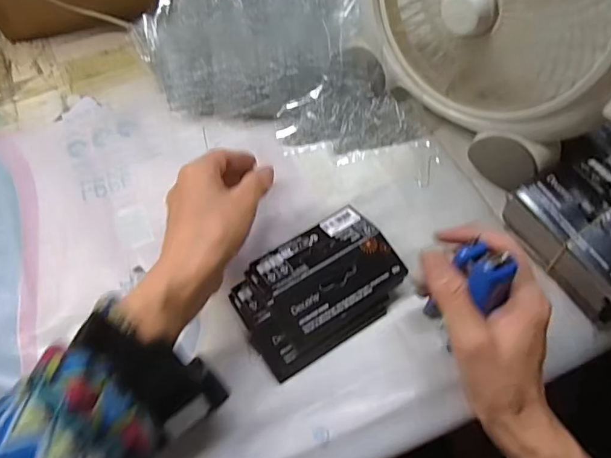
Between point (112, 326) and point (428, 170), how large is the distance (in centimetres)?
30.6

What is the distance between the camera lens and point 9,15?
45.0 centimetres

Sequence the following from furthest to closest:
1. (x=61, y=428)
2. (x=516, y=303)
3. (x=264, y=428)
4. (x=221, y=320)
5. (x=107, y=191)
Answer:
1. (x=107, y=191)
2. (x=221, y=320)
3. (x=264, y=428)
4. (x=516, y=303)
5. (x=61, y=428)

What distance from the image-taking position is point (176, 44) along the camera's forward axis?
416 mm

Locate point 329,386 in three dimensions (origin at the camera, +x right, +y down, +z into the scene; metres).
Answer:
(0.015, 0.113, 0.346)

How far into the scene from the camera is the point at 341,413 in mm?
335

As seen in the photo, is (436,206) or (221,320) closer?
(221,320)

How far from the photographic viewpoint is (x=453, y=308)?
296 millimetres

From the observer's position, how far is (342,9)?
0.476 meters

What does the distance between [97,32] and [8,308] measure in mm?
309

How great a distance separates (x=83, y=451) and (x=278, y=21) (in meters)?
0.391

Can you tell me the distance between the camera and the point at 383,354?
1.179 ft

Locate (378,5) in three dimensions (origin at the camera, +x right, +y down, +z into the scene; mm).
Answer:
(61, -196, 407)

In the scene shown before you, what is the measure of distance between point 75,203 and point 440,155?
337mm

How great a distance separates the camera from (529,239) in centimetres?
39.2

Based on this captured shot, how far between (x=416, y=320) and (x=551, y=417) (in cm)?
10.3

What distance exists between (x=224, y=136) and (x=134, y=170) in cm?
9.1

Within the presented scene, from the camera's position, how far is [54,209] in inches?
15.62

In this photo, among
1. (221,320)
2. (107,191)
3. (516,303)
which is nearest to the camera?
(516,303)

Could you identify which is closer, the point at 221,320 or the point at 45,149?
the point at 221,320

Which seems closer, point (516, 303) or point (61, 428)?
point (61, 428)

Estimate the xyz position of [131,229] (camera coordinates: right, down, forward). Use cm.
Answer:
(-15.4, 0.0, 39.6)

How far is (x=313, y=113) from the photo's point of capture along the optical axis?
441 mm
